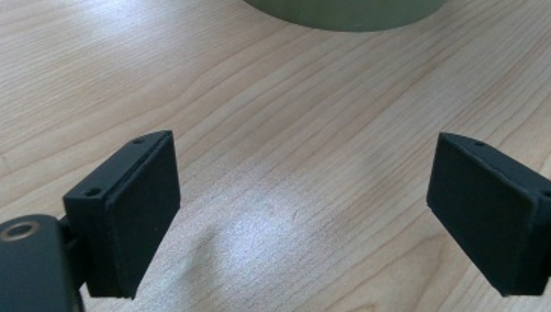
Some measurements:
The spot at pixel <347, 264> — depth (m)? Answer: 0.119 m
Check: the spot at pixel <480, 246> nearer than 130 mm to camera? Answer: yes
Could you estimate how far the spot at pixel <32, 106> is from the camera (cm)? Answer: 15.6 cm
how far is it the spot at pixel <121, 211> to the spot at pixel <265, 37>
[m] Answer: 0.138 m
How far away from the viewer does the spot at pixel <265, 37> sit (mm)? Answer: 182 mm
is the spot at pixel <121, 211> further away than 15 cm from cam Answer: no
